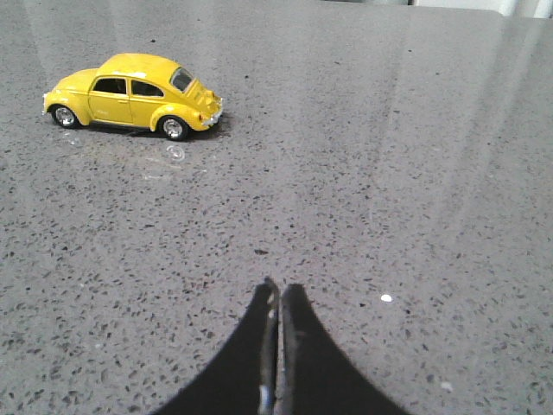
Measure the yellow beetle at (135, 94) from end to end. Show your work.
Real size ~ 10.1 cm
Edges: (57, 85), (221, 104)
Apparent size = sqrt((221 - 57)**2 + (104 - 85)**2) = 165 px
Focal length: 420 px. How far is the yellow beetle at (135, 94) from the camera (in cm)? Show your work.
Distance = focal length * real size / apparent size = 420 * 10.1 / 165 = 25.7 cm
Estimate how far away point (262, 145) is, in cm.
26.6
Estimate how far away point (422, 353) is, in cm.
15.3
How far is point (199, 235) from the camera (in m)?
0.197
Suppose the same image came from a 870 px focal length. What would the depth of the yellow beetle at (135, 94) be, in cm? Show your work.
Distance = focal length * real size / apparent size = 870 * 10.1 / 165 = 53.3 cm
